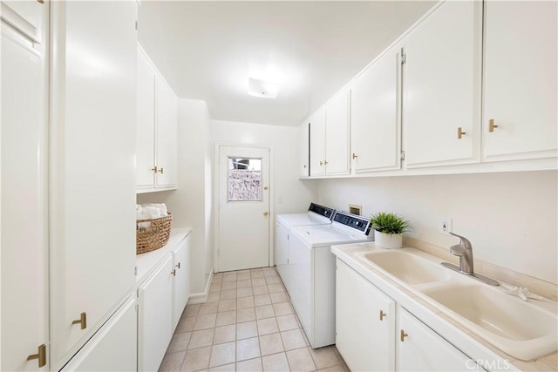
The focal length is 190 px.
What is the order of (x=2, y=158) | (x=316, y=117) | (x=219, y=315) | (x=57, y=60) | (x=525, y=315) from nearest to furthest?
(x=2, y=158) → (x=57, y=60) → (x=525, y=315) → (x=219, y=315) → (x=316, y=117)

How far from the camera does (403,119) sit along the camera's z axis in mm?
1191

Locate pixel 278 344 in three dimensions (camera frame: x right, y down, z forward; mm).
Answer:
(-4, 1380, 1639)

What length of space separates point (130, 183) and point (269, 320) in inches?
71.9

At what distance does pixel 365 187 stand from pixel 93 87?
2.14 metres

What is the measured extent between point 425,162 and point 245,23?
130cm

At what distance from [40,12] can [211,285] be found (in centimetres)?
275

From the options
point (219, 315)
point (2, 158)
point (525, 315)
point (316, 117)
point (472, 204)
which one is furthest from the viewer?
point (316, 117)

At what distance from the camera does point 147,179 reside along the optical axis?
56.8 inches

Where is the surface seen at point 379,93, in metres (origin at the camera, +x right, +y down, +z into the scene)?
(0.72, -0.66, 1.36)

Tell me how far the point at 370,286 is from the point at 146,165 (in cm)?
173

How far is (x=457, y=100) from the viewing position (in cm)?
89

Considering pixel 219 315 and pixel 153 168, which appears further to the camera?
pixel 219 315

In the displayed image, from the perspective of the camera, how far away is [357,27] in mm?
1128

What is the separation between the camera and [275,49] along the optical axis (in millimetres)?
1306

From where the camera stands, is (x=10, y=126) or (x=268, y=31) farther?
(x=268, y=31)

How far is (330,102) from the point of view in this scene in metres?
2.04

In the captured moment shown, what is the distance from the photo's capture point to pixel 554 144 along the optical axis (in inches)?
24.4

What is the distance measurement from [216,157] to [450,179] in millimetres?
2630

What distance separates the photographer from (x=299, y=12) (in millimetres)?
1033

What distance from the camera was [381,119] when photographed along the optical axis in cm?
134

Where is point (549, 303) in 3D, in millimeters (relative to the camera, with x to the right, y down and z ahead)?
(1145, 498, 797)

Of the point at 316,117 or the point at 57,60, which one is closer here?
the point at 57,60
